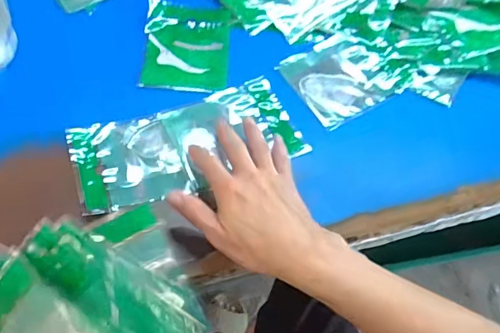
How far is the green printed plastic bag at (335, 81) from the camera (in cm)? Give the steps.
Opposite edges: (300, 97), (391, 49)
Actual size ~ 12.4 cm
Size in the image = sqrt((391 - 300)**2 + (97 - 49)**2) = 103 px
Focal length ~ 430 px
Distance = focal length * actual size / size in the image = 430 * 12.4 / 103 = 51.8 cm
